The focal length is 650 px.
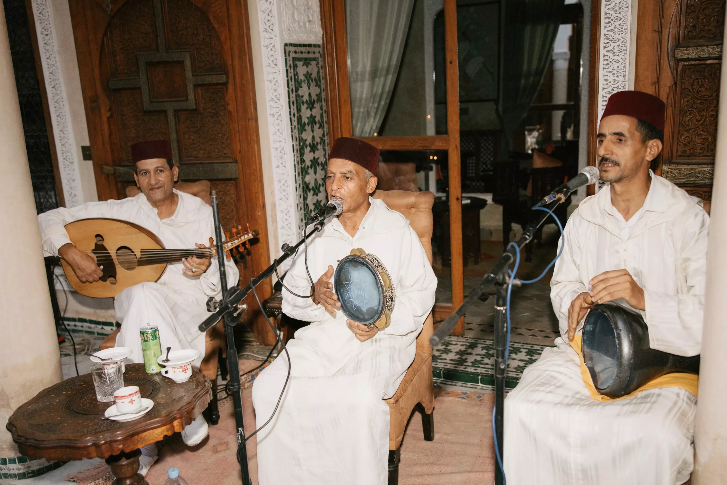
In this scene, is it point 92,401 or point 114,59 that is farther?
point 114,59

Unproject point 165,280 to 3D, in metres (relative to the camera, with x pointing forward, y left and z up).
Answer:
(3.89, 1.19, -0.23)

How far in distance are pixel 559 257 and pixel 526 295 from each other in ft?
9.54

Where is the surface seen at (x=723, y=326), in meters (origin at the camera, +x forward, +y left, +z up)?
(2.01, -1.13, -0.26)

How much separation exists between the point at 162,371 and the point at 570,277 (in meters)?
1.87

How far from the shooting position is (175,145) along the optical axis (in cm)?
493

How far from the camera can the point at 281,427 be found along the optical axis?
2883 mm

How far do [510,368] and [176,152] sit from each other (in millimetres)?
2913

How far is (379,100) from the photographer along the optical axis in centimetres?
494

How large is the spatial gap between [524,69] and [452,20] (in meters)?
4.49

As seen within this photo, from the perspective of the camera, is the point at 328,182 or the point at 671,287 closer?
the point at 671,287

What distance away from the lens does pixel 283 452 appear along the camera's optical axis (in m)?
2.92

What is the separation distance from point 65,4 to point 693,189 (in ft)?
15.2

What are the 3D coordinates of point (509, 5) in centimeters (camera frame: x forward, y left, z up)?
(840, -189, 305)

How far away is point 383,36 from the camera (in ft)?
16.0

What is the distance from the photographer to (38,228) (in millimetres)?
3457

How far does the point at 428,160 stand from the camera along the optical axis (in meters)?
7.52

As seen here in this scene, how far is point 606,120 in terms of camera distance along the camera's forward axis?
2741 millimetres

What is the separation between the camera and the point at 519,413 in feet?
8.02

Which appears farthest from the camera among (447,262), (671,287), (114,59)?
(447,262)

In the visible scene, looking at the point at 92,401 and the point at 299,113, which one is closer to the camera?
the point at 92,401

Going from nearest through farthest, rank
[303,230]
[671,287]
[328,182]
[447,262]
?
1. [671,287]
2. [328,182]
3. [303,230]
4. [447,262]

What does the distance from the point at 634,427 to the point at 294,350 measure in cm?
153
